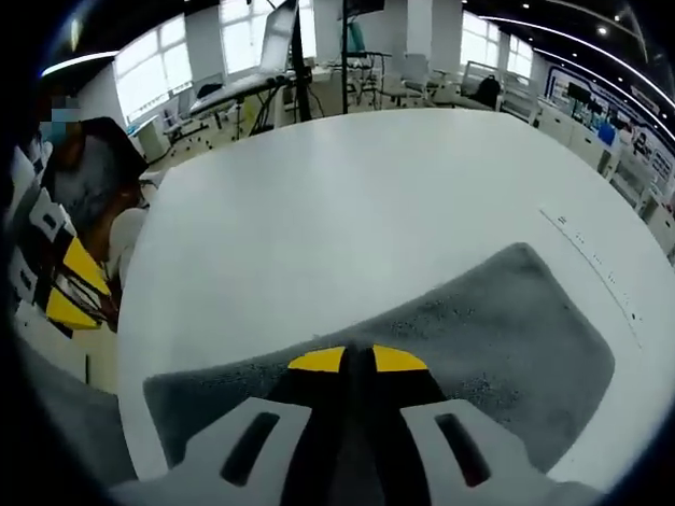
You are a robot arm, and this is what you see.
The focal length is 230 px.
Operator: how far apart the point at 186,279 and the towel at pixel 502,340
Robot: Roughly 29.0 cm.
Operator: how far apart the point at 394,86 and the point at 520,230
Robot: Roughly 307.7 cm.
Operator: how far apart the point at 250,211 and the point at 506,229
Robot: Roughly 30.6 cm.
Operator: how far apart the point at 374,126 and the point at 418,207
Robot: Roughly 27.8 cm.
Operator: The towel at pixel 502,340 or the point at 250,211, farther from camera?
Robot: The point at 250,211.
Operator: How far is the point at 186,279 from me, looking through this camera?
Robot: Roughly 20.0 cm.
